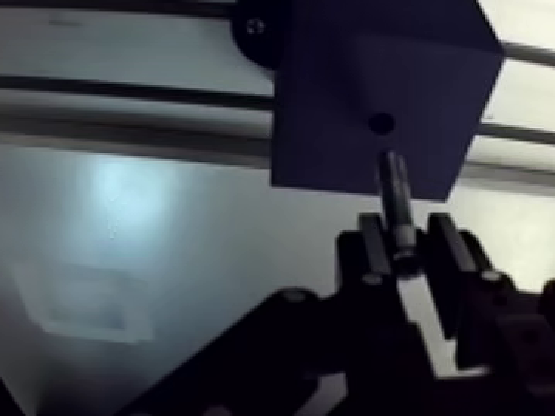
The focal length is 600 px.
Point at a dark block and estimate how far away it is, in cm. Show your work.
Location: (391, 61)
Edge pixels: (280, 65), (491, 88)
Size in pixels = sqrt((491 - 280)^2 + (88 - 65)^2) = 212 px
Actual size ≈ 7.5 cm
Depth = focal length * actual size / size in pixels = 600 * 7.5 / 212 = 21.2 cm
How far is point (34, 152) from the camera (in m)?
0.298
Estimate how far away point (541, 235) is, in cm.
34.9
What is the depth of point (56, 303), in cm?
40.3
